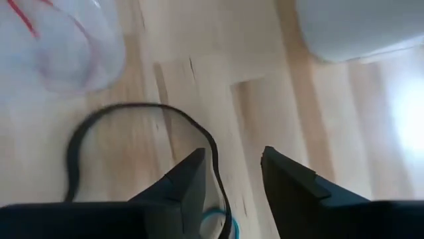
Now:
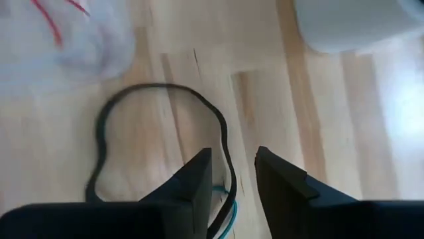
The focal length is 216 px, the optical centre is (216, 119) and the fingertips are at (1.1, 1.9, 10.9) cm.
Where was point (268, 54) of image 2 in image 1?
[270, 63]
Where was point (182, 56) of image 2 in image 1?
[177, 65]
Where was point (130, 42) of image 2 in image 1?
[119, 50]
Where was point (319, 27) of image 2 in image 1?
[325, 32]
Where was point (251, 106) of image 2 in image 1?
[252, 118]
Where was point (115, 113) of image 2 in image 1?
[97, 129]
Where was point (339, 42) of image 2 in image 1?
[347, 48]
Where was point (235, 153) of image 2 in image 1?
[234, 173]
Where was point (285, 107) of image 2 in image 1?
[289, 118]
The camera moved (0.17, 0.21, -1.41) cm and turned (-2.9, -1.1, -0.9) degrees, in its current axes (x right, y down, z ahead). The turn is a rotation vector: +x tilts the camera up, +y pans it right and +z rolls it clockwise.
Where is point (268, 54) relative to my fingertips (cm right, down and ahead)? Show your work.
Same point in image 1: (270, 63)
Lens distortion: small
With the camera's turn undone = (270, 63) rotated by (2.9, 1.1, 0.9) degrees = (276, 52)
Parallax in x = 276 - 268 = 8 px, too small to triangulate
Estimated depth ≈ 15.8 cm
Right of the camera = (x - centre x) · depth / focal length = (268 - 216) · 15.8 / 216 = 3.8 cm
Down from the camera = (y - centre y) · depth / focal length = (54 - 119) · 15.8 / 216 = -4.8 cm
From the fingertips = (right, down, depth) - fingertips = (3.8, -4.8, 15.8) - (1.1, 1.9, 10.9) = (2.7, -6.7, 4.9) cm
Would the fingertips close on that exact spot? no
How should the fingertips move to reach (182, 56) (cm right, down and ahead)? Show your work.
Same point in image 1: (177, 65)
Lens distortion: small
With the camera's turn undone = (177, 65) rotated by (2.9, 1.1, 0.9) degrees = (182, 53)
Parallax in y = 53 - 56 = -3 px, too small to triangulate
Estimated depth ≈ 15.1 cm
Right of the camera = (x - centre x) · depth / focal length = (182 - 216) · 15.1 / 216 = -2.4 cm
Down from the camera = (y - centre y) · depth / focal length = (56 - 119) · 15.1 / 216 = -4.4 cm
From the fingertips = (right, down, depth) - fingertips = (-2.4, -4.4, 15.1) - (1.1, 1.9, 10.9) = (-3.5, -6.3, 4.2) cm
Would the fingertips close on that exact spot? no
